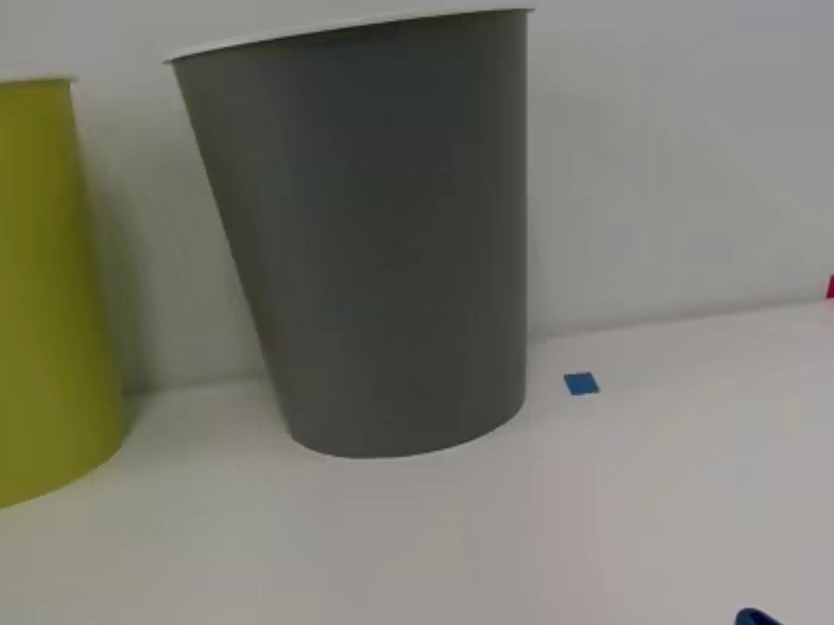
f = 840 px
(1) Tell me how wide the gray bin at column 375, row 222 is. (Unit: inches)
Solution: 6.4 in
